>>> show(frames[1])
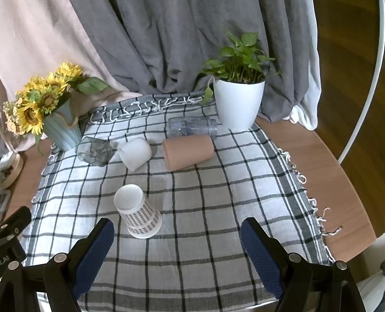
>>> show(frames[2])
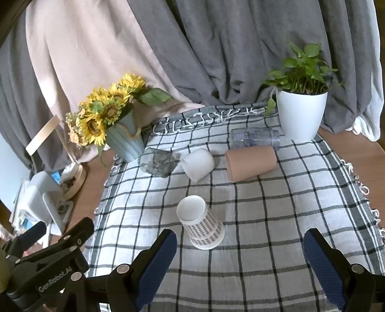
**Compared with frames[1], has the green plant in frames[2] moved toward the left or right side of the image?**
right

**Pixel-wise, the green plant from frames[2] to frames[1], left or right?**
left

